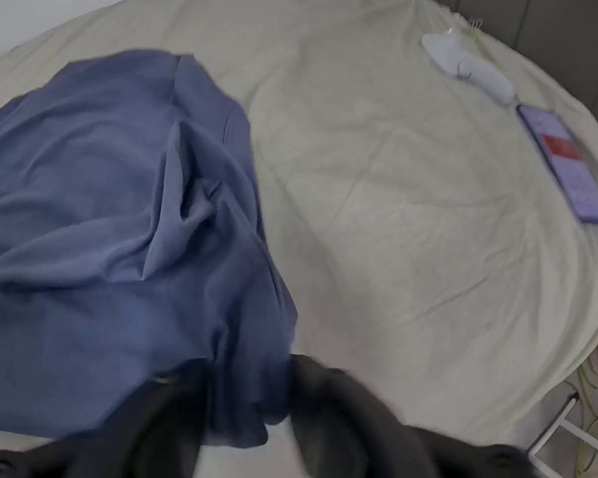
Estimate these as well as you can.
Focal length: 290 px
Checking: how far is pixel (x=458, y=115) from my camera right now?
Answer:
It's about 245 mm away.
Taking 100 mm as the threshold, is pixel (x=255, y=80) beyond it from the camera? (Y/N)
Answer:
Y
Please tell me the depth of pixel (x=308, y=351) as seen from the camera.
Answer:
140 mm or so.
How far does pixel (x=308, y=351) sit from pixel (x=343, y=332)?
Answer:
Straight line: 21 mm.
